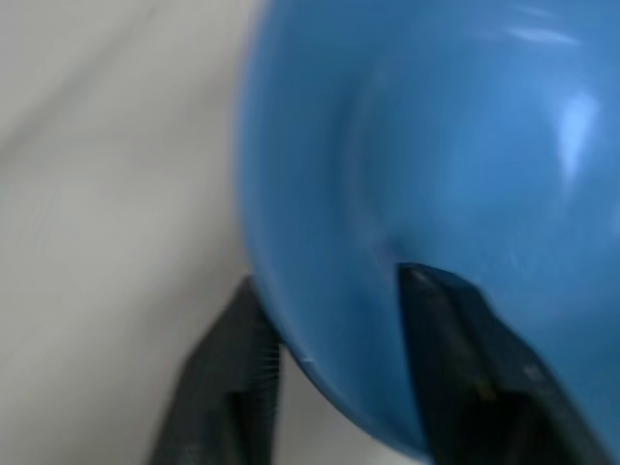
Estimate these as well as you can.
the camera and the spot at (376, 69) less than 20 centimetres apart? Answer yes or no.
Yes.

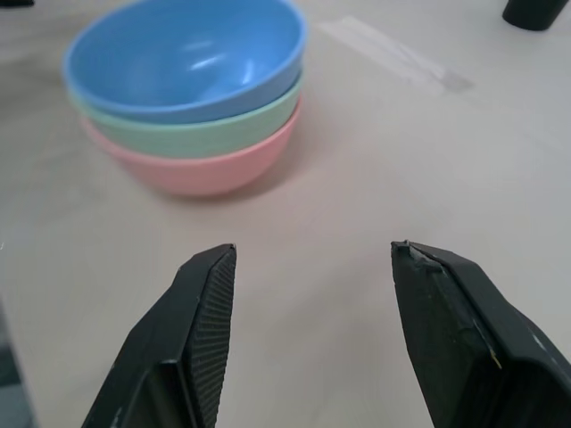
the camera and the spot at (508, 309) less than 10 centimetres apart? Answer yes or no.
Yes.

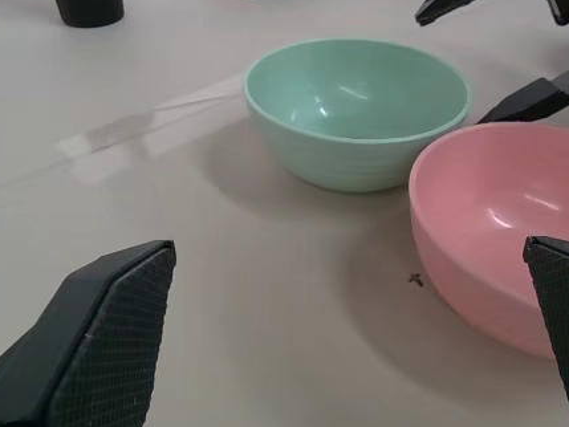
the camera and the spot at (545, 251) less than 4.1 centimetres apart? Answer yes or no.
No.

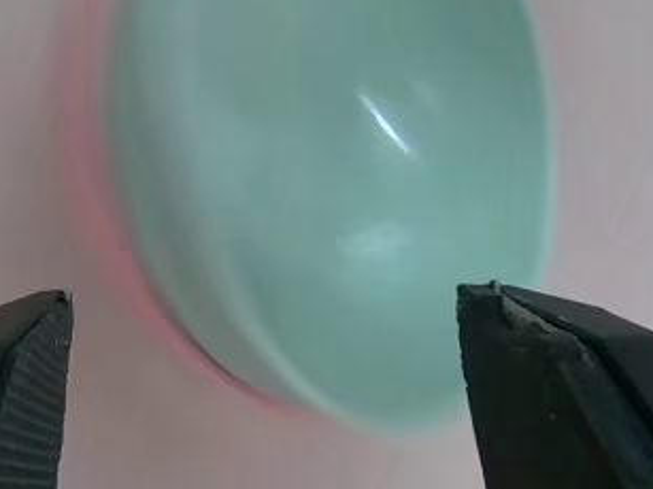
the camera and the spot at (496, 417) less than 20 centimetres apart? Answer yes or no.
Yes.

